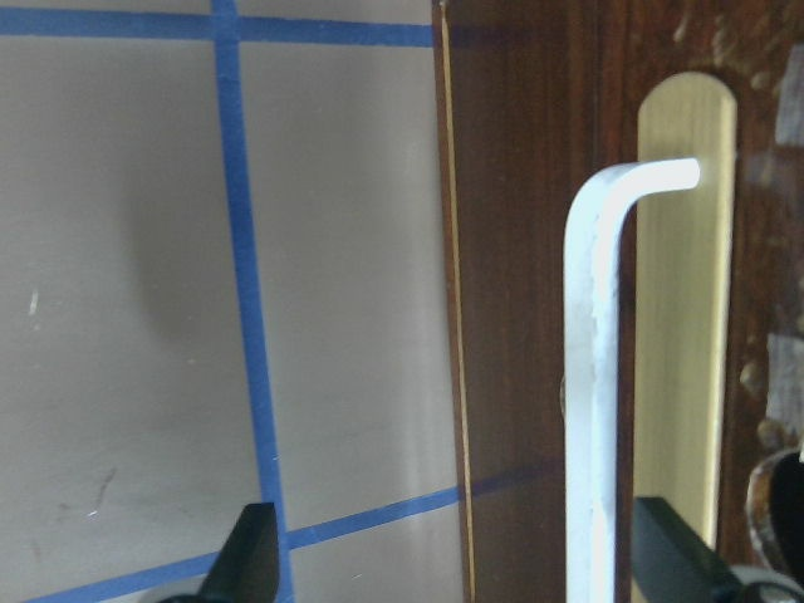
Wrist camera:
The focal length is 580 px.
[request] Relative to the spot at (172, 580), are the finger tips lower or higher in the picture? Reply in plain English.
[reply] In the picture, the finger tips appear higher than the spot at (172, 580).
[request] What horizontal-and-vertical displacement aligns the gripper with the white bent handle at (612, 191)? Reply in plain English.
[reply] Roughly 4.5 cm to the right and 8.8 cm up.
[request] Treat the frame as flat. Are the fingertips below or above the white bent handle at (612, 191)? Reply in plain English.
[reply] In the frame, the fingertips are below the white bent handle at (612, 191).
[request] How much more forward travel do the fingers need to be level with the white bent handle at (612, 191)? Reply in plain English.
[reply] Looks like 1.1 cm.
